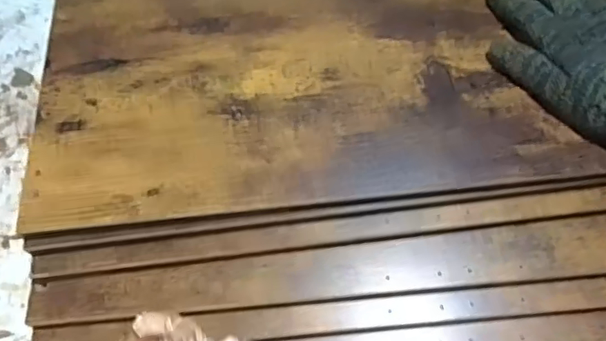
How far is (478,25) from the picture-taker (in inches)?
16.85

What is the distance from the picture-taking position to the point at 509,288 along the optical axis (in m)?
0.375

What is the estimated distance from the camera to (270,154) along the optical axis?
0.377 metres

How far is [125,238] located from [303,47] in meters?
0.195

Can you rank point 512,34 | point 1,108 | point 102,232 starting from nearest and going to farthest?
point 102,232 < point 512,34 < point 1,108

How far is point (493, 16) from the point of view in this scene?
429 mm

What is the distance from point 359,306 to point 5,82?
1.435 ft

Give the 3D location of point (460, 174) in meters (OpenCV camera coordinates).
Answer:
(0.112, 0.003, 0.368)

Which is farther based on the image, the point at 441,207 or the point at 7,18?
the point at 7,18

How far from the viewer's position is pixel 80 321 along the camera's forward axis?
0.374m

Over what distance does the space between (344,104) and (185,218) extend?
0.140 metres

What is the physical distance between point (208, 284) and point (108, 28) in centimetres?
22.1

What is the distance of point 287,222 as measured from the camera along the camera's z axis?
14.46 inches

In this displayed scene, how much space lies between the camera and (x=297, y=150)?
0.378 m

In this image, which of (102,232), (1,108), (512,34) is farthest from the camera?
(1,108)

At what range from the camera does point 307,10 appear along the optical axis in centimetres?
43.8

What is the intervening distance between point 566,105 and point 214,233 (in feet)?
0.875

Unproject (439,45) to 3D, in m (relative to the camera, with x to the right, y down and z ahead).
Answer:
(0.111, -0.101, 0.416)

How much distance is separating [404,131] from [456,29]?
110 millimetres

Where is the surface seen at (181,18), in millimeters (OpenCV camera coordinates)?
(-98, -125, 436)

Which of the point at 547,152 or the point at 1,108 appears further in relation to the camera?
the point at 1,108

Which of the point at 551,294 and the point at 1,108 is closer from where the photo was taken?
the point at 551,294

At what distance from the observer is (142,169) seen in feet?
1.229
